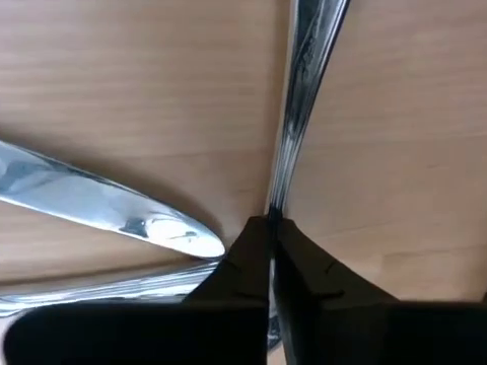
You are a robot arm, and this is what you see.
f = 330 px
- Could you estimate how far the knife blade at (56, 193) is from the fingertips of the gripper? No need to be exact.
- Roughly 7 cm.
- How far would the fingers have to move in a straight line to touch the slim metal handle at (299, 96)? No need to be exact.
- Roughly 5 cm.
